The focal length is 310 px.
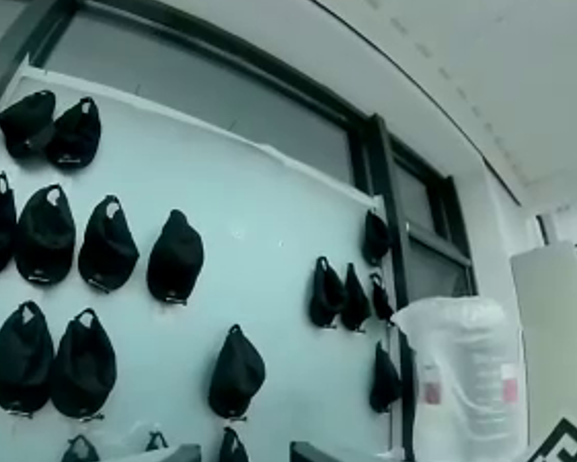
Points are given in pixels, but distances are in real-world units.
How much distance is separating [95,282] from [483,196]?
2.473 m

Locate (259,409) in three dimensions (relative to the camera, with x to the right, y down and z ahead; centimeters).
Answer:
(-8.0, 54.9, 84.8)

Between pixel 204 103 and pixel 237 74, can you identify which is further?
pixel 237 74

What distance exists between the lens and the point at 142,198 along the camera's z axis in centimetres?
87.8

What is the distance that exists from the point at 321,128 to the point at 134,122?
42.67 inches

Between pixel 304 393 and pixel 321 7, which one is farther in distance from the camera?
pixel 321 7

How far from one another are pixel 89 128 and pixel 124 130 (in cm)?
12.8

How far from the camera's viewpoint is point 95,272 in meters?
0.686

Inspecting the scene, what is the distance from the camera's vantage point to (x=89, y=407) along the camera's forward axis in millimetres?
536

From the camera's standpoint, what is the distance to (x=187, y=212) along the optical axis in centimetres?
95.6

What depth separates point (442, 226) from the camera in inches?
89.65

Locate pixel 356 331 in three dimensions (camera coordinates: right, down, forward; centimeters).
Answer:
(28.8, 41.0, 123.2)

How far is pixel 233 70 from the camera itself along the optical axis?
4.899ft

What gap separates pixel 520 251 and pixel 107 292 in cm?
286.5

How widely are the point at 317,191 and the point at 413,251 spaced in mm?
718

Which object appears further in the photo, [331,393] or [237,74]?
[237,74]

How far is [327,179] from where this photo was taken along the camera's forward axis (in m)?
1.470

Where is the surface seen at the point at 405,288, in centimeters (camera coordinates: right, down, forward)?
(54.5, 25.3, 138.8)

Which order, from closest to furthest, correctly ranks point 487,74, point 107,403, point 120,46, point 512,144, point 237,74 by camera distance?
point 107,403, point 120,46, point 237,74, point 487,74, point 512,144

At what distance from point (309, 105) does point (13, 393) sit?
1790 millimetres

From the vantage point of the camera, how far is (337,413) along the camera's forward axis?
1.029m

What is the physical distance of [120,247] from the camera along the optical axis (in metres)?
0.712

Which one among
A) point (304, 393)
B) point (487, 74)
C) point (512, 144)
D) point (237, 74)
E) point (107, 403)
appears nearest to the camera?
point (107, 403)
